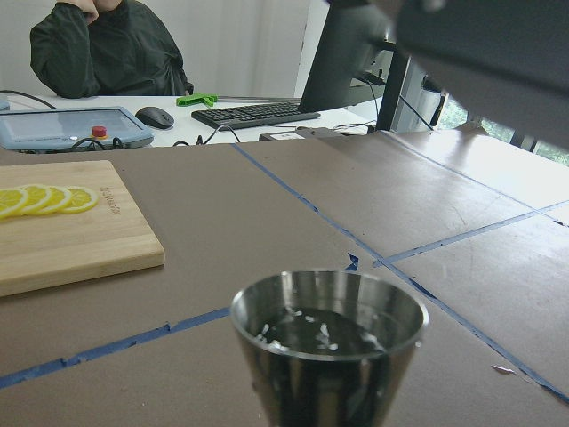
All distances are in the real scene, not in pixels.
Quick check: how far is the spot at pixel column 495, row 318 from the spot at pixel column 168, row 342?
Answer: about 331 mm
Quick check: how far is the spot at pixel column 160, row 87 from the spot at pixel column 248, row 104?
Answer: about 307 mm
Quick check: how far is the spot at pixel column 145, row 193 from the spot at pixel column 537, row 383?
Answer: about 480 mm
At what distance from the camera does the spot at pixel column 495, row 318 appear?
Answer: about 434 mm
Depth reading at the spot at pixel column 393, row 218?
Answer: about 607 mm
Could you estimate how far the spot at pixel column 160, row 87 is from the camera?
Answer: about 1427 mm
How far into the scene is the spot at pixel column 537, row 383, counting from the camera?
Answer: about 362 mm
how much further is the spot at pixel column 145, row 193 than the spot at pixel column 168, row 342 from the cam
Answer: about 210 mm
